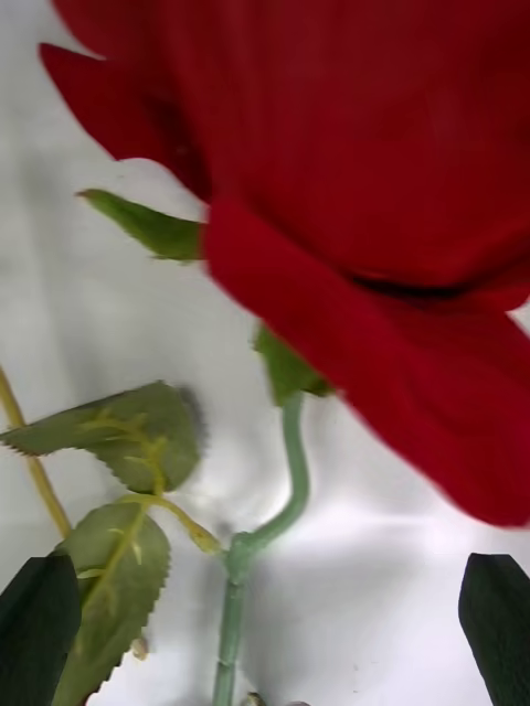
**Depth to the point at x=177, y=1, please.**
Around 0.081 m.

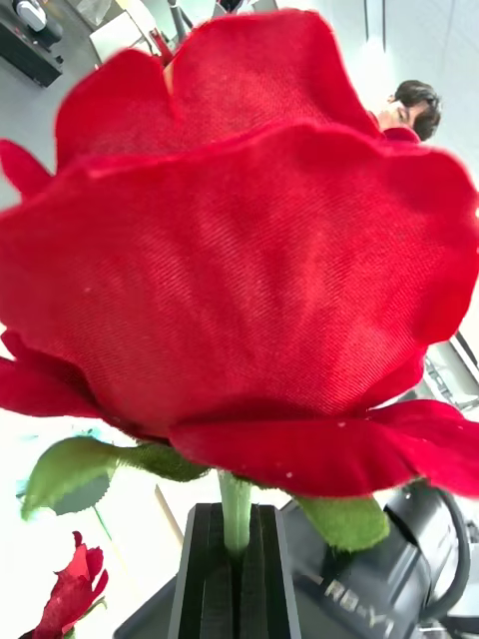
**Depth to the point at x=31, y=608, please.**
Around 0.251 m.

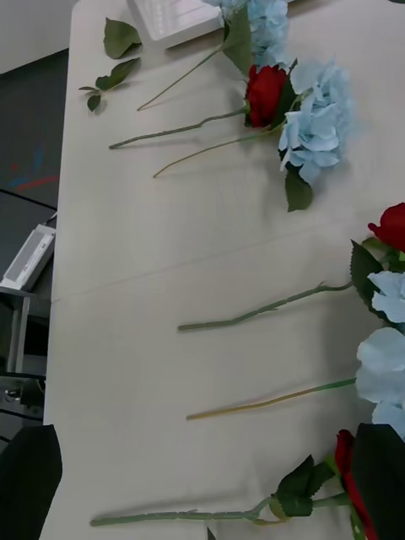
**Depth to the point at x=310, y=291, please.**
Around 0.368 m.

